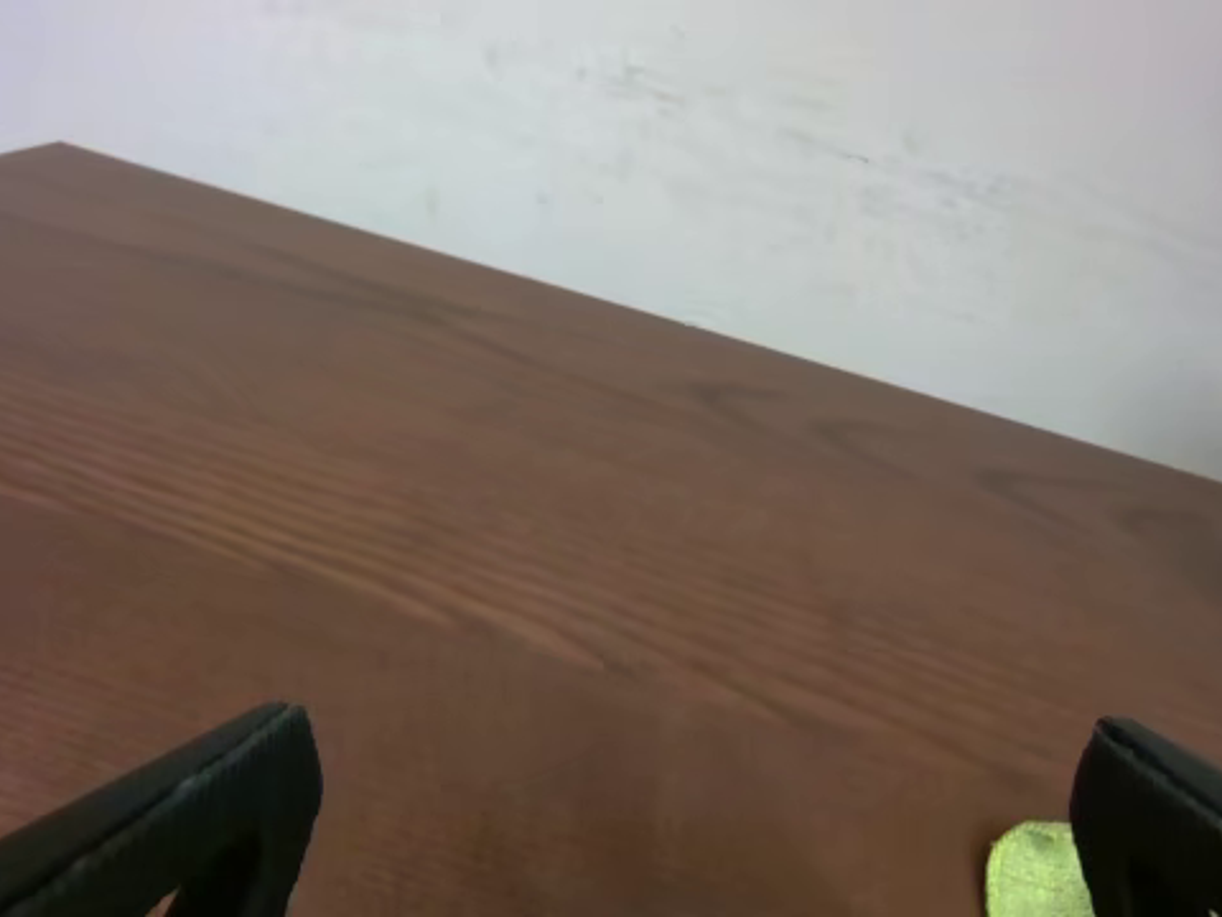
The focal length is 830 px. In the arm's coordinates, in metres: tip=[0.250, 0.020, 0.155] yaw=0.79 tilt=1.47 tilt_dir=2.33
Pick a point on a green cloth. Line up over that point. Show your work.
Green cloth: pixel (1032, 869)
Spot straight below the gripper: below the picture
Gap right in the picture ~ 0.167 m
Gap up in the picture ~ 0.108 m
Picture right, in the arm's axes = (cos(yaw), sin(yaw)) = (cos(0.79), sin(0.79)) = (0.704, 0.710)
Picture up, in the arm's axes = (-sin(yaw), cos(yaw)) = (-0.710, 0.704)
Move = gap right * picture right + gap up * picture up = 0.167 * (0.704, 0.710) + 0.108 * (-0.710, 0.704) = (0.041, 0.195) m
Target = tip + move = (0.250, 0.020) + (0.041, 0.195) = (0.291, 0.215) m
Distance to move = sqrt(0.041**2 + 0.195**2) = 0.199 m
Lined up already (within 0.02 m)? 0.199 >= 0.02, so no
